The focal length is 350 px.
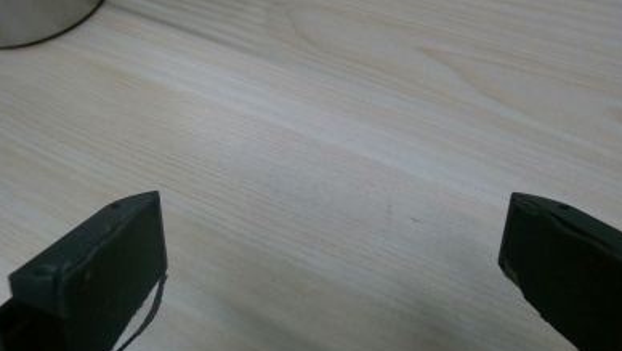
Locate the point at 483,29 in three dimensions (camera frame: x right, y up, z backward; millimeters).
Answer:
(88, 74, -180)

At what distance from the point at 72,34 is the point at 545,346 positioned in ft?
0.81

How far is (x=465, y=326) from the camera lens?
11.4 cm

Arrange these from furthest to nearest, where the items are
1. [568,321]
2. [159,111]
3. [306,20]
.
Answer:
[306,20] > [159,111] > [568,321]

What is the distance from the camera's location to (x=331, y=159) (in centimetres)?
14.3

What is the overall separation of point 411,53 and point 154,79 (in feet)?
0.41

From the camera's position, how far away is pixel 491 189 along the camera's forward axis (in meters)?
0.14

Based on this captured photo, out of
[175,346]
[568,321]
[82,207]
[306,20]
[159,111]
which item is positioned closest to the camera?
[568,321]

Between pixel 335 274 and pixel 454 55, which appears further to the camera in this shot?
pixel 454 55

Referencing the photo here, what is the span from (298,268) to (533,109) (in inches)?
4.86

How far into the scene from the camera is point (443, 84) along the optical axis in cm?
16.2

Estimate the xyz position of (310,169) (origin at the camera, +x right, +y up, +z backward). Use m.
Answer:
(0.000, 0.003, -0.141)

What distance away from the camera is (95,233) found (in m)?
0.06

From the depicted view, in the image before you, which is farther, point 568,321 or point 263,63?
point 263,63

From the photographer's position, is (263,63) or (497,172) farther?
(263,63)

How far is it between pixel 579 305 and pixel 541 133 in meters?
0.10

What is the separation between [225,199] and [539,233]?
102mm

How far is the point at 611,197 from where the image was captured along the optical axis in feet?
0.44

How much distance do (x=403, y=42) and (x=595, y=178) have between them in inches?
3.98

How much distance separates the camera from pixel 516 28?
180 millimetres

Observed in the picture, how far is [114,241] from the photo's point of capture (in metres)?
0.06

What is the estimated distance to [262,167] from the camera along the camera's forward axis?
141 mm

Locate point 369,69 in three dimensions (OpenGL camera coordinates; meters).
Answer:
(0.028, 0.050, -0.166)
